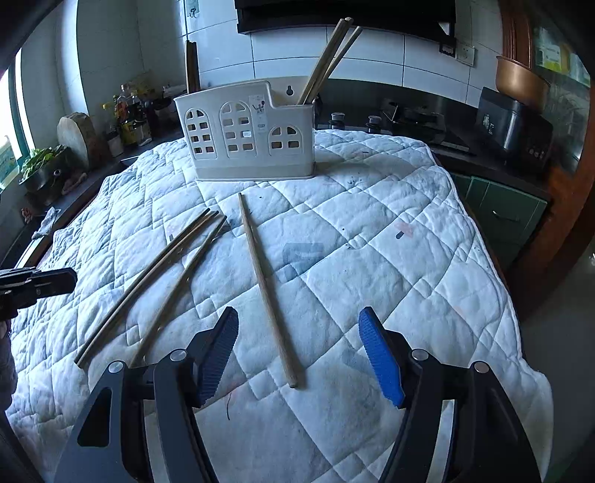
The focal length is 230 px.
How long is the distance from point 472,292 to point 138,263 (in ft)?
1.141

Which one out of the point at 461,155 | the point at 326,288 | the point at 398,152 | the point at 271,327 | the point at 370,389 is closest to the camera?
the point at 370,389

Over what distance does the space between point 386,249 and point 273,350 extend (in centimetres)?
14.0

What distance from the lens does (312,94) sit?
0.734 feet

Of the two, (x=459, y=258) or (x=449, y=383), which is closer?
(x=449, y=383)

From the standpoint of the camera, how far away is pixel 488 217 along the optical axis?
526mm

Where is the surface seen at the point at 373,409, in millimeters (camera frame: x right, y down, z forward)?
(50, 101, 117)

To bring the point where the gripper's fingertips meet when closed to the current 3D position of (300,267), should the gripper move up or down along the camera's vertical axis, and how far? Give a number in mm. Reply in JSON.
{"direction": "up", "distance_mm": 24}

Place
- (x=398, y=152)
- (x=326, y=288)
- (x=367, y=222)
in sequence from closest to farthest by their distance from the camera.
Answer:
(x=326, y=288)
(x=367, y=222)
(x=398, y=152)

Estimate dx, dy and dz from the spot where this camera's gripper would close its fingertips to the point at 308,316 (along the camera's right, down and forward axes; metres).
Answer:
(0.008, 0.011, 0.041)

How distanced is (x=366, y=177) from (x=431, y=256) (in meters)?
0.160

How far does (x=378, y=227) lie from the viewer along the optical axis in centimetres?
23.4

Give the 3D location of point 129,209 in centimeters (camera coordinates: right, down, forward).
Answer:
(-27.6, -7.2, 30.1)

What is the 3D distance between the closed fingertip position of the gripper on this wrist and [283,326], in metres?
0.041

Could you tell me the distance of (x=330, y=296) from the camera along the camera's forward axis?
0.595ft

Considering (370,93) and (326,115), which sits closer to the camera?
(326,115)

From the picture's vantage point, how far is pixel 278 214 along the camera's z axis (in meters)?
0.259

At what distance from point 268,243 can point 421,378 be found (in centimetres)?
18.7

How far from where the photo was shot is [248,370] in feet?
0.465

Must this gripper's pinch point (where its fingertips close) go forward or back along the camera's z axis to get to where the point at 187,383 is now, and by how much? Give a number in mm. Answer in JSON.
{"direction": "back", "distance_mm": 67}

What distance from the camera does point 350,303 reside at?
0.175 m

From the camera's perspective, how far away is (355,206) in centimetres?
26.2

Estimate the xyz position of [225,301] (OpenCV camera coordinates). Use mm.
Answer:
(-60, 40, 183)

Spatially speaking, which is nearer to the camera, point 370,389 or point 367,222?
point 370,389

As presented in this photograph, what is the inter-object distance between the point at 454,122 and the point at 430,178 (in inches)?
32.95

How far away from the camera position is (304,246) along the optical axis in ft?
0.725

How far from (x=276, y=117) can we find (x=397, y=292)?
23.9cm
